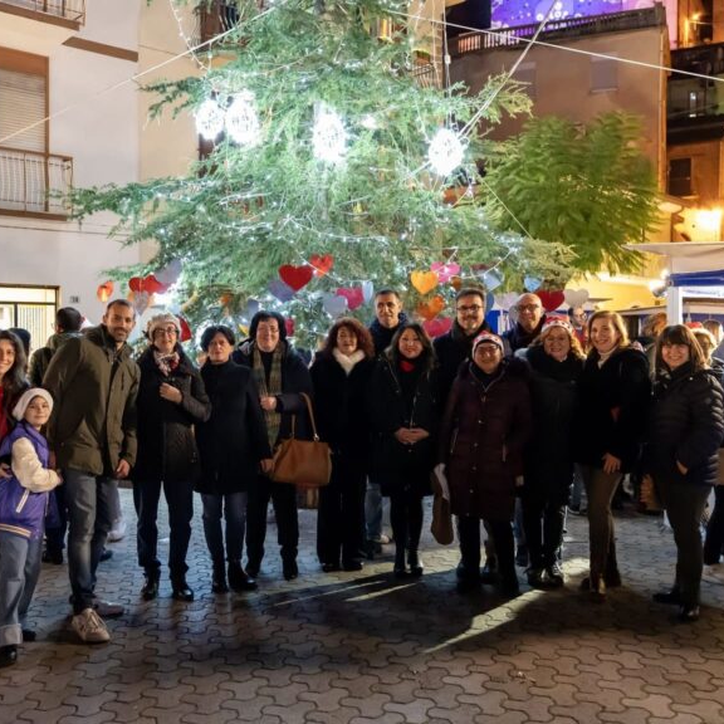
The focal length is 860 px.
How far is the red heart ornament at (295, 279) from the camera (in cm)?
877.3
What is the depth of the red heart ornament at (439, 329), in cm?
959.4
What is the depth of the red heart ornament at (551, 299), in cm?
1023.4
